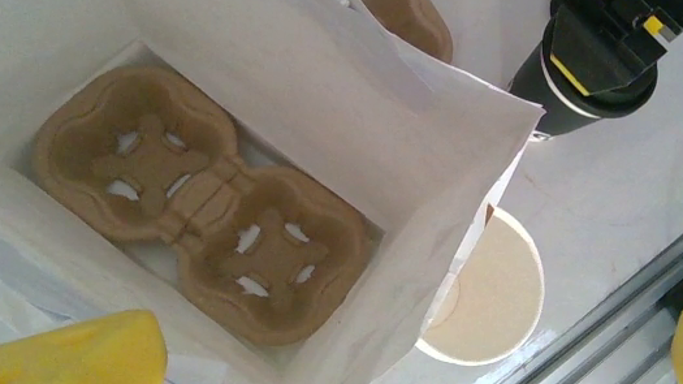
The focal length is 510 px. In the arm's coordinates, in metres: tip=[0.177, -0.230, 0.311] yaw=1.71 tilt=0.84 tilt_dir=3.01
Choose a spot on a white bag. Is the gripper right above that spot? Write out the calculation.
White bag: at (318, 93)
Spot straight below the gripper: (305, 333)
Offset right in the picture ≈ -0.009 m, after correcting for the viewing angle (in raw pixels, the point is right of the landing spot)
Offset up in the picture ≈ 0.107 m
Picture right, in the arm's axes = (cos(yaw), sin(yaw)) = (cos(1.71), sin(1.71)) = (-0.139, 0.990)
Picture up, in the arm's axes = (-sin(yaw), cos(yaw)) = (-0.990, -0.139)
Move = offset right × picture right + offset up × picture up = -0.009 × (-0.139, 0.990) + 0.107 × (-0.990, -0.139) = (-0.105, -0.024) m
Goal = tip + move = (0.177, -0.230) + (-0.105, -0.024) = (0.072, -0.254) m
Distance to move = √((-0.105)² + (-0.024)²) = 0.108 m
Lined up (within 0.02 m)? 0.108 ≥ 0.02, so no
